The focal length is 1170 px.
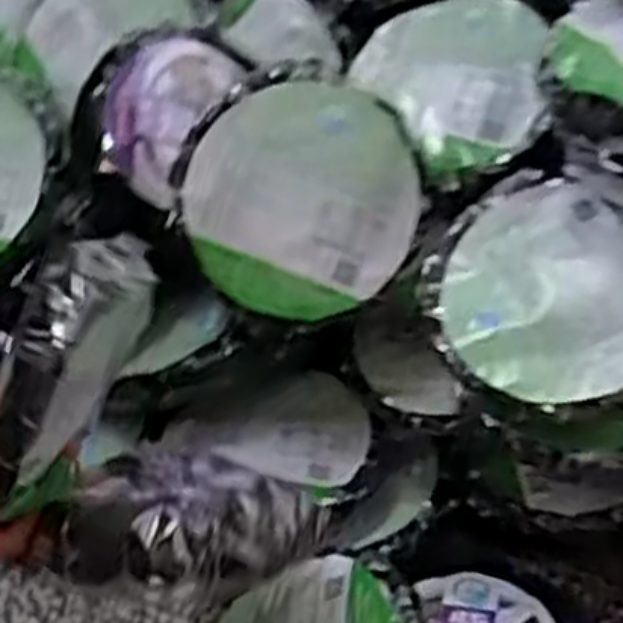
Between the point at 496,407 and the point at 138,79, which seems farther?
the point at 138,79

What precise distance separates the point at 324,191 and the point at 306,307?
0.07 meters

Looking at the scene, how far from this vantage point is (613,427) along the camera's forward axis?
2.245ft

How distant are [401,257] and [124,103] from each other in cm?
21.2

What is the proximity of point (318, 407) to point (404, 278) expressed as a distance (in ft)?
0.42

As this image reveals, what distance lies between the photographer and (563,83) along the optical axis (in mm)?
644

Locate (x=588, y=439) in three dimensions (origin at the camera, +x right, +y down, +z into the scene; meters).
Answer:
(0.161, 0.074, 0.680)

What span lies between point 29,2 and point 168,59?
0.22 metres

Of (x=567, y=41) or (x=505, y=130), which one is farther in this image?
(x=505, y=130)

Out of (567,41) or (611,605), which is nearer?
(567,41)

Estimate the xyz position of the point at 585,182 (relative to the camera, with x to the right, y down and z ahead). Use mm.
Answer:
(168, -79, 720)

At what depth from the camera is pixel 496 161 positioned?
2.517ft

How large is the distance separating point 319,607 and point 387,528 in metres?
0.10

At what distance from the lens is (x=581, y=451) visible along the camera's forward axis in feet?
2.23

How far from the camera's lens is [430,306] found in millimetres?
726

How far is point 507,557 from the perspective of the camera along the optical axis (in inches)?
33.20

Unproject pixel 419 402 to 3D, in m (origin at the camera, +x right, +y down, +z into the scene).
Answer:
(0.072, 0.061, 0.773)

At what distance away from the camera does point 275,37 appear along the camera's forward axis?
88.2cm

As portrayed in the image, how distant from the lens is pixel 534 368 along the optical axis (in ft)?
2.23

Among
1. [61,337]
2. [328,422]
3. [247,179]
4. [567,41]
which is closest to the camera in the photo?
[61,337]

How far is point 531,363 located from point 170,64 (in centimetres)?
31.7

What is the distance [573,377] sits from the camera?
67.4 cm

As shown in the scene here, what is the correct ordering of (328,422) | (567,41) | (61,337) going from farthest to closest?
(328,422)
(567,41)
(61,337)
